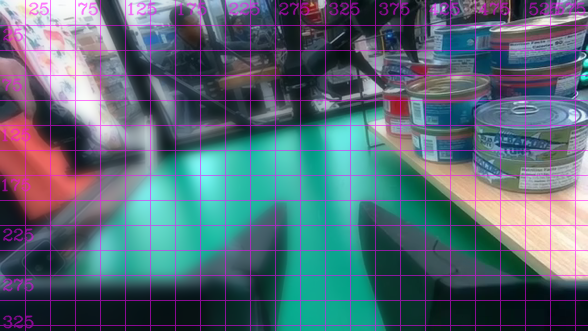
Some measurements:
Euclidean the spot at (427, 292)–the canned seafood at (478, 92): 315 millimeters
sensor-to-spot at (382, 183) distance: 424 millimeters
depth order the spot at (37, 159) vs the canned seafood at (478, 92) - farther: the spot at (37, 159)
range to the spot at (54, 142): 839 millimeters
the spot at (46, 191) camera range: 3462 millimeters
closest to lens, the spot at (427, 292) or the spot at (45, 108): the spot at (427, 292)
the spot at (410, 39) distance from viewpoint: 388 millimeters
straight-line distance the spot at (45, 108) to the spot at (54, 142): 112 millimeters
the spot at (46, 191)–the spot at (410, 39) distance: 4355 millimeters
